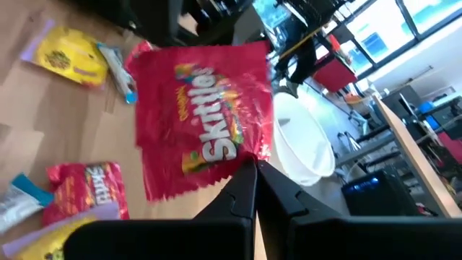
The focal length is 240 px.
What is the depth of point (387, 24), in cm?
407.4
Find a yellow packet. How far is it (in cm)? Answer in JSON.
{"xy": [65, 53], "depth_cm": 27.3}
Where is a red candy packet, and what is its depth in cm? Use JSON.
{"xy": [204, 107], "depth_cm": 11.8}
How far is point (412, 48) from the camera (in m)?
4.397
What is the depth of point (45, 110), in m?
0.238
